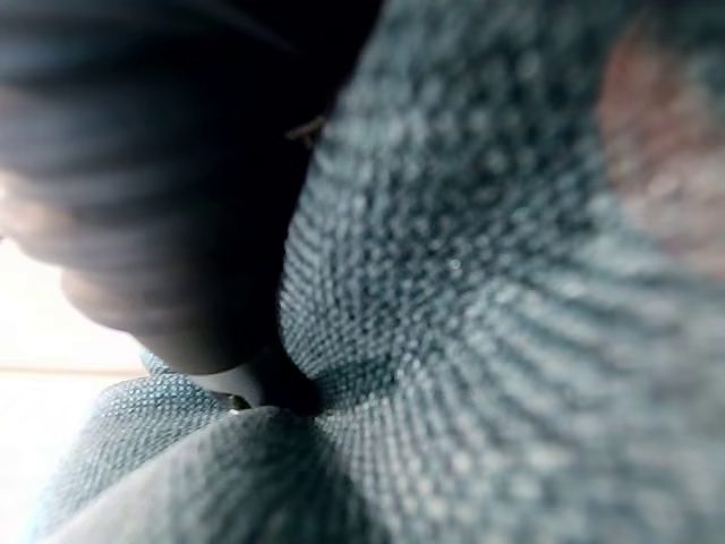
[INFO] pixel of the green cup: Green cup not found
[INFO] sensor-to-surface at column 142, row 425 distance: 83 millimetres
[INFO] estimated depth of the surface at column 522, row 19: 30 millimetres
